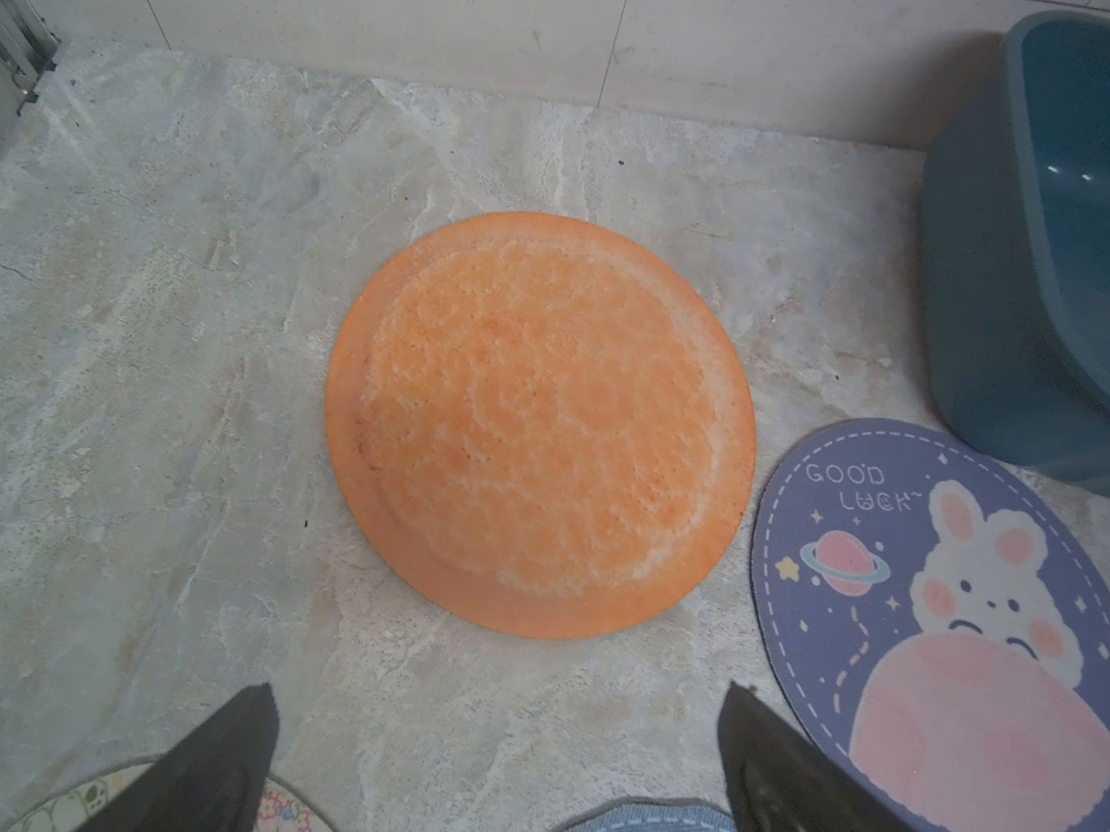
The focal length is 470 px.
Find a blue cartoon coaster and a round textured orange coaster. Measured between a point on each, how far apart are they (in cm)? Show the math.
Blue cartoon coaster: at (943, 628), depth ≈ 20.9 cm
Round textured orange coaster: at (540, 420), depth ≈ 22.4 cm
Gap across the image ≈ 20.0 cm
Depth gap = 22.4 - 20.9 = 1.5 cm
Straight-line distance = √(gap across the image² + depth gap²) = √(20.0² + 1.5²) = 20.1 cm
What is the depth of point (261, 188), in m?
0.269
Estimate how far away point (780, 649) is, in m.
0.200
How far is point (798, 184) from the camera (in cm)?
30.4
